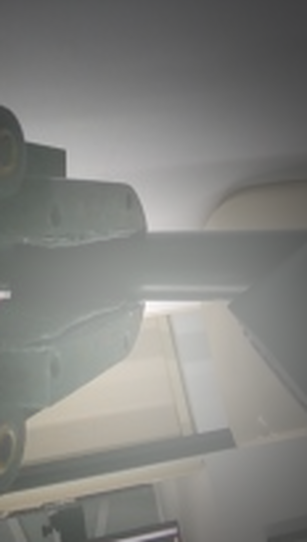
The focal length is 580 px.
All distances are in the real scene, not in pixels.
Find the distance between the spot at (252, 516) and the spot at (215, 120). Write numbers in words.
Fifty-two inches

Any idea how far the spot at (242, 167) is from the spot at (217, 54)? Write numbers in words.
Three inches

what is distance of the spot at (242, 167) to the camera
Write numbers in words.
Ten inches

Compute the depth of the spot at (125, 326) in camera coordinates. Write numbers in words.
Three inches

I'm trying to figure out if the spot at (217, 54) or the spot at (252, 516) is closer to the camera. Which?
The spot at (217, 54)

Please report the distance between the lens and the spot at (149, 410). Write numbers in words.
Fifty-eight inches

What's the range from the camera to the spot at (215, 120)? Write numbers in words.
Eight inches

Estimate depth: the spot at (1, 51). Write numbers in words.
Six inches

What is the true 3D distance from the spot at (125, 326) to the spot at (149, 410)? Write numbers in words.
Fifty-six inches

